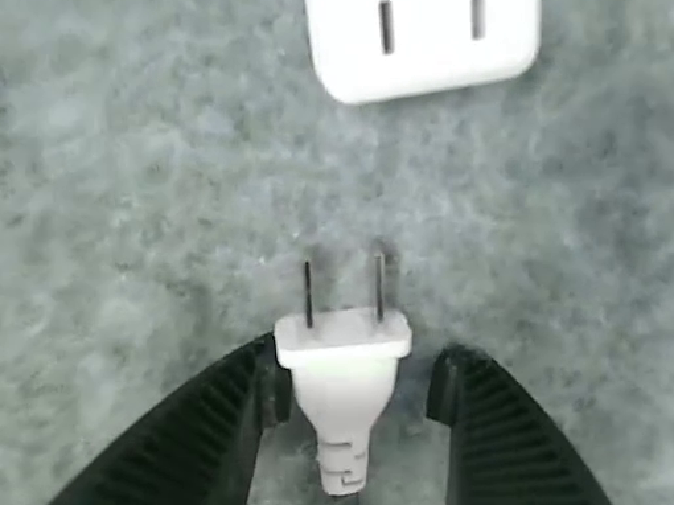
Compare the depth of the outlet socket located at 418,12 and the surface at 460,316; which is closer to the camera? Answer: The outlet socket located at 418,12.
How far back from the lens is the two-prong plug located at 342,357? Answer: Approximately 104mm.
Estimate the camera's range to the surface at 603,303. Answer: Approximately 120mm.
